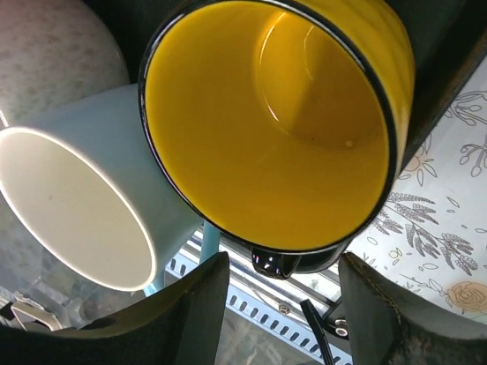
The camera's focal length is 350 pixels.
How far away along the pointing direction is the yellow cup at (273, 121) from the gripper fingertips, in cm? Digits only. 7.4
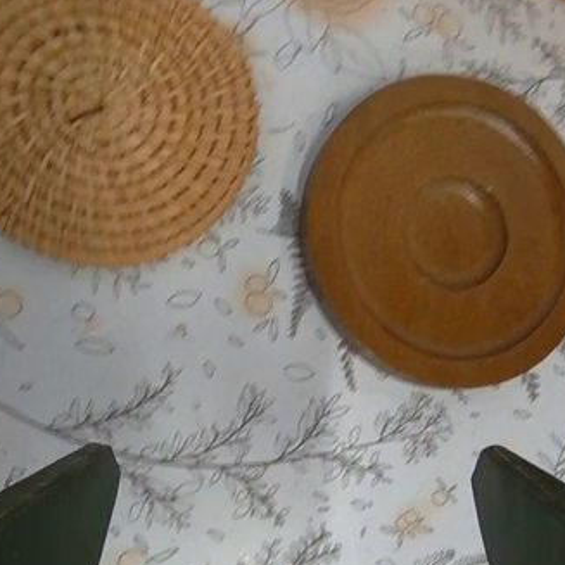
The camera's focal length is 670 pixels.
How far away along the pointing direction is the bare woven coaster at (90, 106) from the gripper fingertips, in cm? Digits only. 11.4
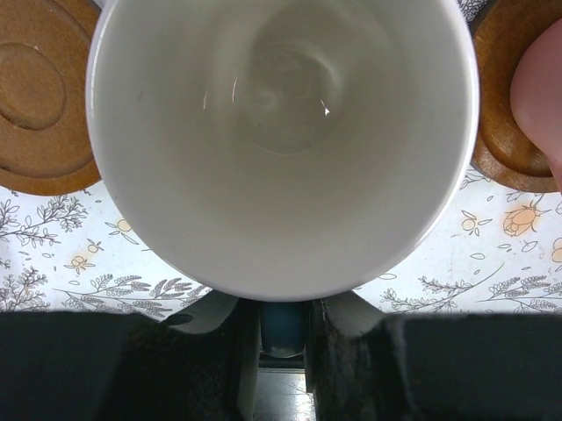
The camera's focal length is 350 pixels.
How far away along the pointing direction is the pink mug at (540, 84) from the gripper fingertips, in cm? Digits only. 5.2
